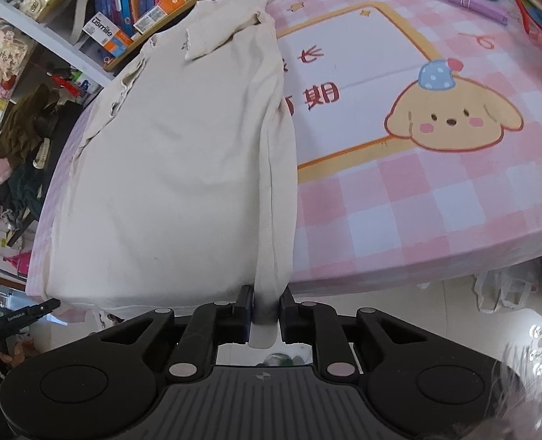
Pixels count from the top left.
**Question:** Which is the far one, the spot at [131, 117] or the spot at [321, 216]?
**Answer:** the spot at [131, 117]

**Question:** Let me know the depth of the spot at [85, 137]. Report lengths in cm. Roughly is fine.
**Answer:** 46 centimetres

**Question:** Depth reading at the spot at [439, 313] in cm? Roughly is fine.
**Answer:** 62 centimetres

**Question:** The spot at [351, 278] and the spot at [127, 30]: which one is nearer to the camera?
**Answer:** the spot at [351, 278]

